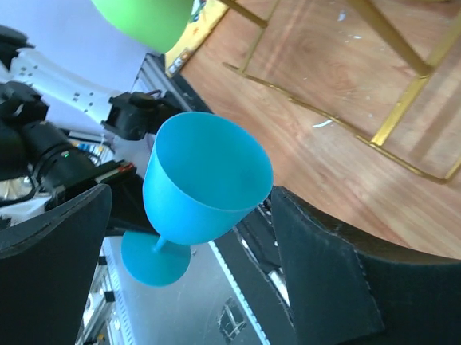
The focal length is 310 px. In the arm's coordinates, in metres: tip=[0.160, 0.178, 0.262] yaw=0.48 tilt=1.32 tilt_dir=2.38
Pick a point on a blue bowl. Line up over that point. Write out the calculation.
Blue bowl: pixel (210, 173)
Going straight down, the gripper lands at: (400, 218)
Offset right in the picture ≈ -0.050 m
Offset up in the picture ≈ 0.026 m
Picture right, in the arm's axes = (cos(yaw), sin(yaw)) = (cos(0.48), sin(0.48)) = (0.887, 0.462)
Picture up, in the arm's axes = (-sin(yaw), cos(yaw)) = (-0.462, 0.887)
Move = offset right × picture right + offset up × picture up = -0.050 × (0.887, 0.462) + 0.026 × (-0.462, 0.887) = (-0.056, 0.000) m
Target = tip + move = (0.160, 0.178) + (-0.056, 0.000) = (0.104, 0.178) m
Distance to move = √((-0.056)² + 0.000²) = 0.056 m
Lined up before moving (within 0.02 m)? 0.056 ≥ 0.02, so no
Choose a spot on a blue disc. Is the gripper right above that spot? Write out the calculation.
Blue disc: pixel (156, 268)
Going straight down, the gripper lands at: (400, 218)
Offset right in the picture ≈ -0.167 m
Offset up in the picture ≈ -0.047 m
Picture right, in the arm's axes = (cos(yaw), sin(yaw)) = (cos(0.48), sin(0.48)) = (0.887, 0.462)
Picture up, in the arm's axes = (-sin(yaw), cos(yaw)) = (-0.462, 0.887)
Move = offset right × picture right + offset up × picture up = -0.167 × (0.887, 0.462) + (-0.047) × (-0.462, 0.887) = (-0.126, -0.119) m
Target = tip + move = (0.160, 0.178) + (-0.126, -0.119) = (0.034, 0.059) m
Distance to move = √((-0.126)² + (-0.119)²) = 0.173 m
Lined up (within 0.02 m)? 0.173 ≥ 0.02, so no
